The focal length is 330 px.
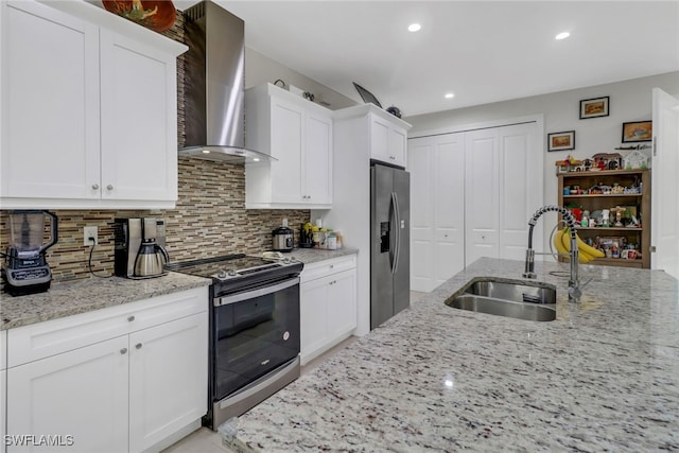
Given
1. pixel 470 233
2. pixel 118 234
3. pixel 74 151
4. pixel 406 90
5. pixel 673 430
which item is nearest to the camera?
pixel 673 430

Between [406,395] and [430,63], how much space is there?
130 inches

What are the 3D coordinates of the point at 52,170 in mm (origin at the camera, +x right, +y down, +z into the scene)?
(-1340, -263, 1553)

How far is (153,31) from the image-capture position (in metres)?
1.92

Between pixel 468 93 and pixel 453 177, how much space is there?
47.2 inches

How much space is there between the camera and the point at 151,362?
164cm

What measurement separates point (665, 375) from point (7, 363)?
204 centimetres

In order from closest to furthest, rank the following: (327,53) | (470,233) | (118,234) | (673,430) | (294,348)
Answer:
1. (673,430)
2. (118,234)
3. (294,348)
4. (327,53)
5. (470,233)

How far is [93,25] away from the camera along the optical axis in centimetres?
167

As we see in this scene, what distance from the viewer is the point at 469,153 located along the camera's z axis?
4.74 m

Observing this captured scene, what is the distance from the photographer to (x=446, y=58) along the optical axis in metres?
3.17

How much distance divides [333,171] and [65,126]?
2257 mm

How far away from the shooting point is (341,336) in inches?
125

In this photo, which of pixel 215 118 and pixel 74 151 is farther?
pixel 215 118

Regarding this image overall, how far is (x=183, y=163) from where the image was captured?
7.88 feet

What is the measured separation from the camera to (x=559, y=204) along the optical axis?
13.1 feet

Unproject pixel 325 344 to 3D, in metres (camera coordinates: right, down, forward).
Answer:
(-0.13, 1.03, 2.92)

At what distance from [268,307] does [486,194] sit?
11.9 ft

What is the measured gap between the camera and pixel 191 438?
1.88 m

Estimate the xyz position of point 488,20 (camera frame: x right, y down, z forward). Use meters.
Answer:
(1.14, -1.58, 2.55)

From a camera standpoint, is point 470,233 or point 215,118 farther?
point 470,233

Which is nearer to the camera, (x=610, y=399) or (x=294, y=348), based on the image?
(x=610, y=399)

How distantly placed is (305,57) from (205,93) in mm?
1229
